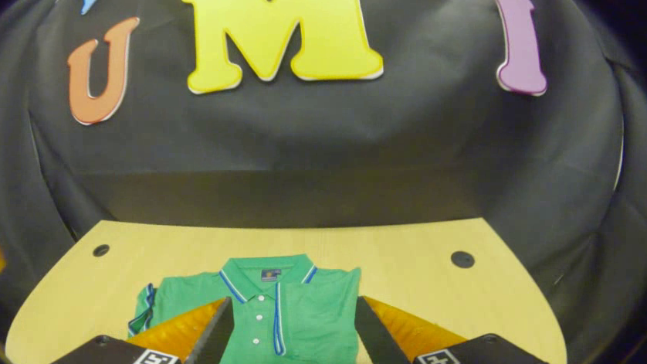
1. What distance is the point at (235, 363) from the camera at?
~224 millimeters
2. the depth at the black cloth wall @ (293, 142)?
~418 millimeters
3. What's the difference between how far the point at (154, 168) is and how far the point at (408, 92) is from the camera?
~64 millimeters
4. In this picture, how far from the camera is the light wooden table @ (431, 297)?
~348 millimeters
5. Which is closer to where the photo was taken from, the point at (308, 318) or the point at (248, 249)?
the point at (308, 318)
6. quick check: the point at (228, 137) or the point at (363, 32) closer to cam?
the point at (363, 32)
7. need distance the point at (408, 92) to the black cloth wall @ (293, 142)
~223 millimeters
